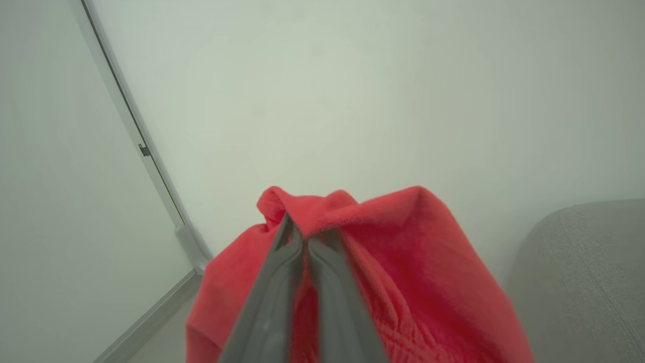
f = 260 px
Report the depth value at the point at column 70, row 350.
The z-distance from the camera to the point at column 70, row 350 is 0.541 m.
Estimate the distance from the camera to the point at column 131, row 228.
The camera is separated from the point at column 131, row 228 by 0.698 m.
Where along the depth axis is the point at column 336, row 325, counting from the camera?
The camera sees the point at column 336, row 325 at a depth of 0.060 m.
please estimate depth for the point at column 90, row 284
Seen from the camera, the point at column 90, row 284 lies at a depth of 0.596 m.
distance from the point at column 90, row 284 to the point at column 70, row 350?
Taking depth into account, the point at column 90, row 284 and the point at column 70, row 350 are 0.154 m apart.
